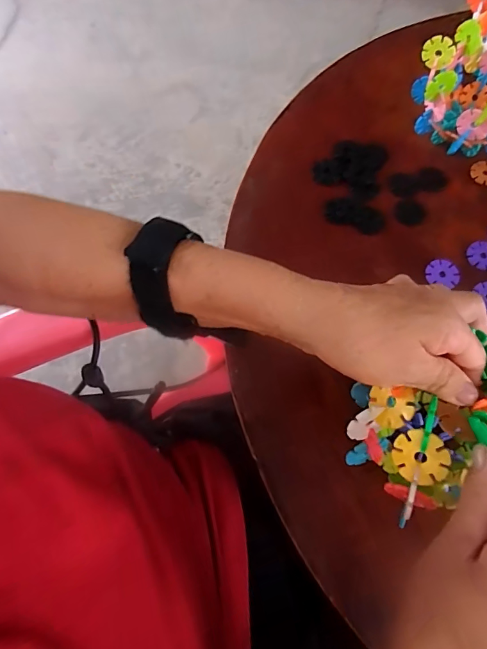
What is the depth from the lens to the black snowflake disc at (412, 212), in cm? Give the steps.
Opposite edges: (394, 212), (426, 212)
Actual size across the line of sight ~ 3.4 cm
Apparent size = 426 - 394 = 32 px
Focal length ~ 400 px
Depth = focal length * actual size / apparent size = 400 * 3.4 / 32 = 42.5 cm
